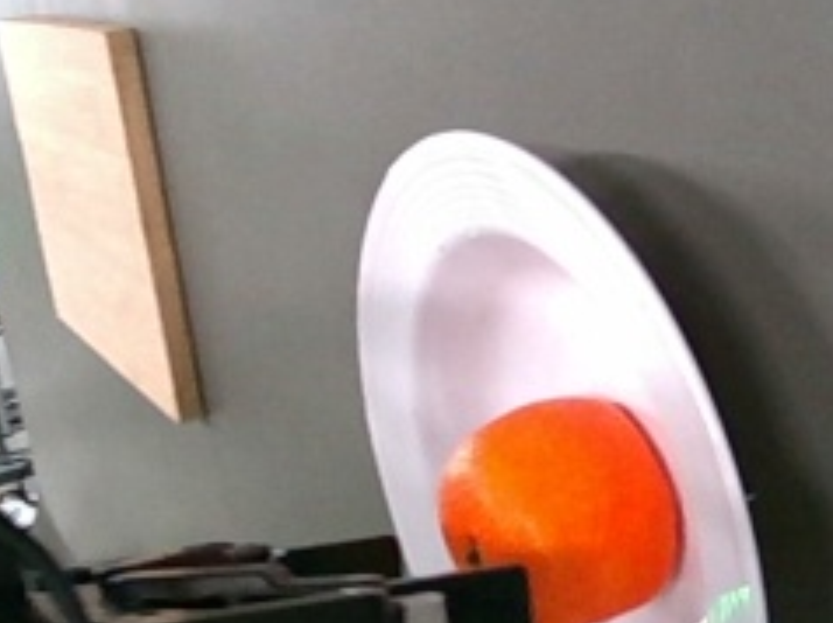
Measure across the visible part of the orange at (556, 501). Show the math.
True span ≈ 6.1 cm
Endpoints: (518, 411), (606, 621)
Span in the image = √((606 - 518)² + (621 - 411)²) = 228 px
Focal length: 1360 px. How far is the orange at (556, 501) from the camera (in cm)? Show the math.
Depth = focal length × true span / span in the image = 1360 × 6.1 / 228 = 36.4 cm
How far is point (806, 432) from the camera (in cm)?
33.9
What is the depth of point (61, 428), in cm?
124.7
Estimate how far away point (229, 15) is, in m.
0.620
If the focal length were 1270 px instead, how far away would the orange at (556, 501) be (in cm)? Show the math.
Depth = focal length × true span / span in the image = 1270 × 6.1 / 228 = 34.0 cm
